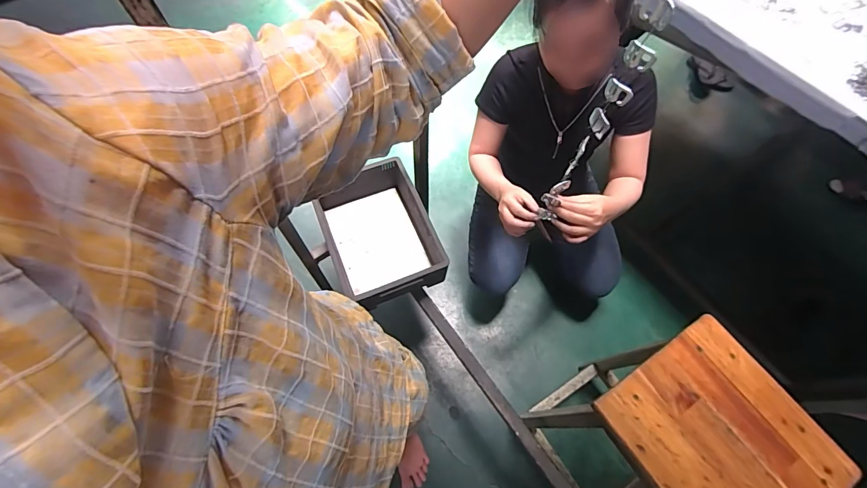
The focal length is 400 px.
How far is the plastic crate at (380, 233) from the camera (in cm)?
100.7
